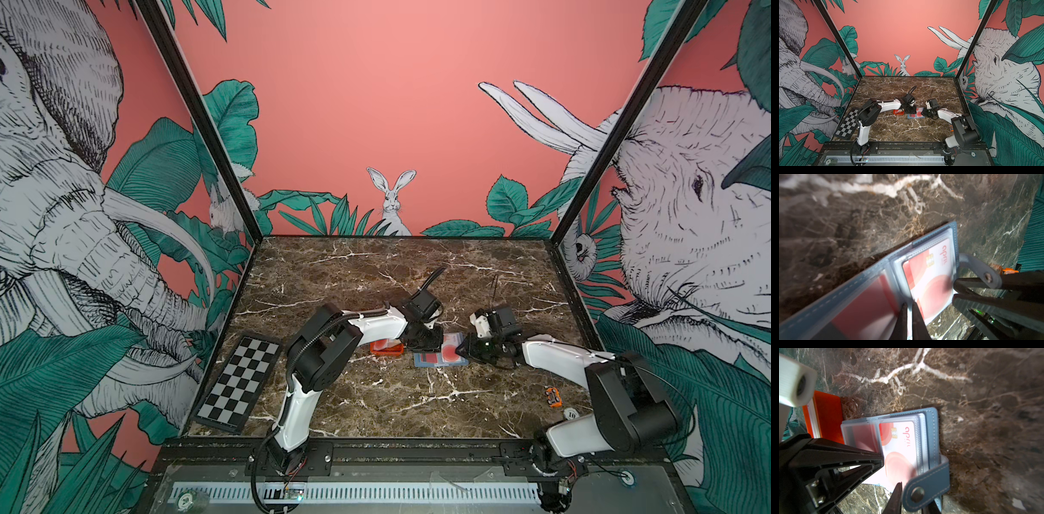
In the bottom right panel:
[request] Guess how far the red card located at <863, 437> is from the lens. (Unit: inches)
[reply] 5.5 in
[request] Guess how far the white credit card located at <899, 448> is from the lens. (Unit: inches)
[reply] 4.1 in
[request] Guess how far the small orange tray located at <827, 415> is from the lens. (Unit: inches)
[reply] 6.6 in
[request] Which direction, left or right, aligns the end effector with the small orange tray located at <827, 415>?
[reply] left
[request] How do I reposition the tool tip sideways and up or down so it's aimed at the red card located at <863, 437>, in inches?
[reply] left by 2.7 in / up by 0.8 in
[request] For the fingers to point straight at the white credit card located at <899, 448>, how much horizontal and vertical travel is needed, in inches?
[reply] left by 0.4 in / up by 1.1 in
